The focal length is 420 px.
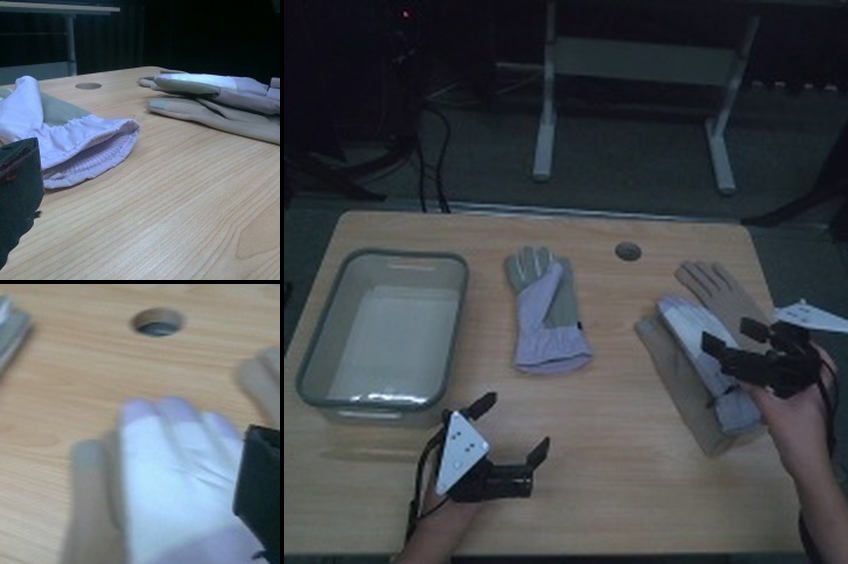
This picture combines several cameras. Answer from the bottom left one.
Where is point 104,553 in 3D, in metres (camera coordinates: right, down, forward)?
(-0.021, 0.077, 0.247)

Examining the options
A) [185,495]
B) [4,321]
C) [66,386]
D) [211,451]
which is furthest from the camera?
[4,321]

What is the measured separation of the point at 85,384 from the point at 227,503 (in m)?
0.18

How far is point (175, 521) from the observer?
0.20m

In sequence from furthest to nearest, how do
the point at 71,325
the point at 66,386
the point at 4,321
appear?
1. the point at 71,325
2. the point at 4,321
3. the point at 66,386

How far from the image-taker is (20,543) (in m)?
0.25

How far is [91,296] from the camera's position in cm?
45.0

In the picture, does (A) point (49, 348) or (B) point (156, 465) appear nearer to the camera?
(B) point (156, 465)

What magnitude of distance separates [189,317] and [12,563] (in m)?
0.28

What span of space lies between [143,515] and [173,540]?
0.02 m

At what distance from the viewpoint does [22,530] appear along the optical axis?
25.8cm

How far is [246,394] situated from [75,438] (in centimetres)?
13.3

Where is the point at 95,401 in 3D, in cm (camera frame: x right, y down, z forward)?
(-3.7, -1.8, 33.7)

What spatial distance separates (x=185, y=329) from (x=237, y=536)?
0.800 feet

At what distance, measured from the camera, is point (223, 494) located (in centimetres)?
21.8

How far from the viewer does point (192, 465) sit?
9.10 inches

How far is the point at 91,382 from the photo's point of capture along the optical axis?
354 mm

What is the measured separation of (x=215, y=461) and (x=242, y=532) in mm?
47

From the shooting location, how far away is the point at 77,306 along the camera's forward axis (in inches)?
17.24

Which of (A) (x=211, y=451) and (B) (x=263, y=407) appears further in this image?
(B) (x=263, y=407)

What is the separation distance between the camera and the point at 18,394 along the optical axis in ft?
1.14

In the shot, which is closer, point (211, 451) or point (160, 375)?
point (211, 451)

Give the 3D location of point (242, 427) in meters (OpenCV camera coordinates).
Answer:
(0.070, 0.002, 0.315)
